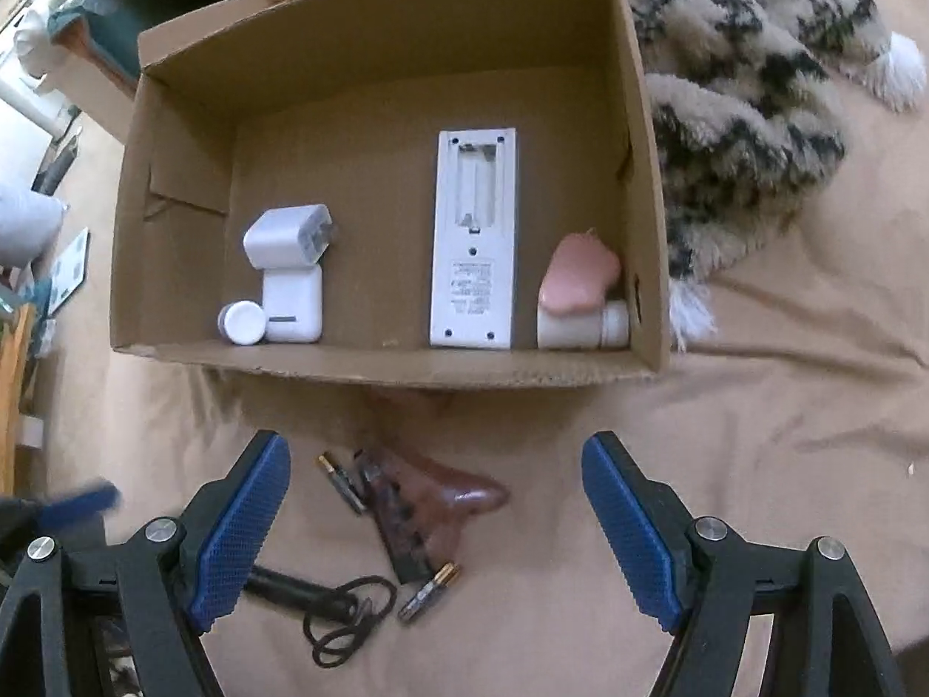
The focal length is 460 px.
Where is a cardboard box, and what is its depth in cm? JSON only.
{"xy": [184, 161], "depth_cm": 26.6}
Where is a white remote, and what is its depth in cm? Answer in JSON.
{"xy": [476, 243], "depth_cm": 24.0}
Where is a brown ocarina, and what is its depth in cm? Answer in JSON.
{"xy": [436, 494], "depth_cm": 23.0}
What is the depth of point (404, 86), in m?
0.27
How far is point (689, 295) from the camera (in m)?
0.22
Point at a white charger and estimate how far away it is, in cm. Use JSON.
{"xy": [288, 258], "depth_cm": 26.1}
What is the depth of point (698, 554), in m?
0.07
